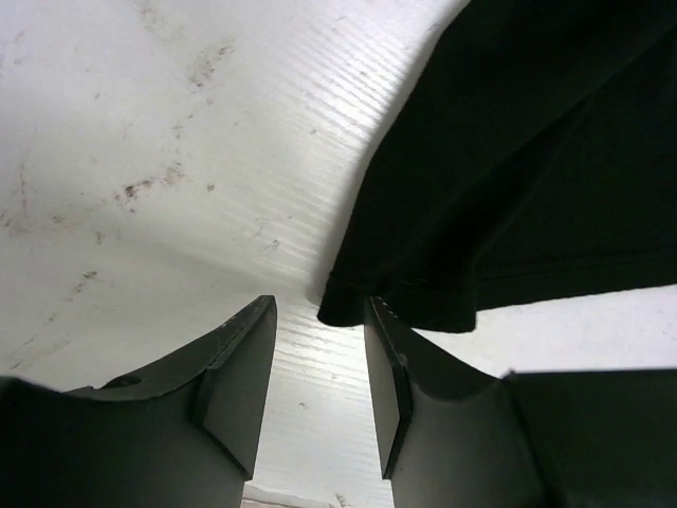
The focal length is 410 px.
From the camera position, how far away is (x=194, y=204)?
0.15 metres

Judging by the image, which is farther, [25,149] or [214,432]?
[25,149]

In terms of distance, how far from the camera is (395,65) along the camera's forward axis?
15.3 cm

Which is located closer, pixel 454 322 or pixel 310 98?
pixel 310 98

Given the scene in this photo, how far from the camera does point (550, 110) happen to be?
16.6 centimetres

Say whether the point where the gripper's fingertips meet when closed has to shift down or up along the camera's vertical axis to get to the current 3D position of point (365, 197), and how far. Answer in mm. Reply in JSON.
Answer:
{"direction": "up", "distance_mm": 41}

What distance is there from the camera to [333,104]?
0.15 metres

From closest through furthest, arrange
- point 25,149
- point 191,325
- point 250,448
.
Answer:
point 250,448, point 25,149, point 191,325

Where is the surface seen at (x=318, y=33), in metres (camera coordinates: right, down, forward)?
(-0.004, -0.079, 0.144)

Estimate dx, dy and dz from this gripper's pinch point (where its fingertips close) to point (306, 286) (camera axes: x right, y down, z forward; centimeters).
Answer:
(-0.5, -0.6, 1.9)

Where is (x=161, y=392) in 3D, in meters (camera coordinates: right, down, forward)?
(-0.027, 0.021, 0.065)

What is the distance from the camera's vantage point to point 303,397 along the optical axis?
18.3 cm

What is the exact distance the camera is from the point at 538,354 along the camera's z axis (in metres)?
0.21

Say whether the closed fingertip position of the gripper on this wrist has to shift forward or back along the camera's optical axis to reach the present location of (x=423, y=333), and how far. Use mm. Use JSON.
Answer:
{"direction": "forward", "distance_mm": 41}

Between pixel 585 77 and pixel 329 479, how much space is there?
21.1cm

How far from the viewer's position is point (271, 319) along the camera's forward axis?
142 millimetres

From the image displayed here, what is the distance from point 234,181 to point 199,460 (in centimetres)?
10.3

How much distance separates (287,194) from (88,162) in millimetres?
68

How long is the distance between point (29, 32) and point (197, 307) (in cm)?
10.2

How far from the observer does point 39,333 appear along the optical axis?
14.7 centimetres

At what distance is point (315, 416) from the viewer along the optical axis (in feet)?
0.62

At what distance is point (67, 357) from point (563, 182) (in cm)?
21.7

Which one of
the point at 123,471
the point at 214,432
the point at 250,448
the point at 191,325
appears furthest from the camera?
the point at 191,325

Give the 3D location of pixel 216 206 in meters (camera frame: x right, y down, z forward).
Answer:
(-0.042, -0.019, 0.151)

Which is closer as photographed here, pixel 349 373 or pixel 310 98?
pixel 310 98

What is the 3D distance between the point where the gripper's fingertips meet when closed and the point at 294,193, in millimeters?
44

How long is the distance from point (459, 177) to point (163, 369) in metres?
0.13
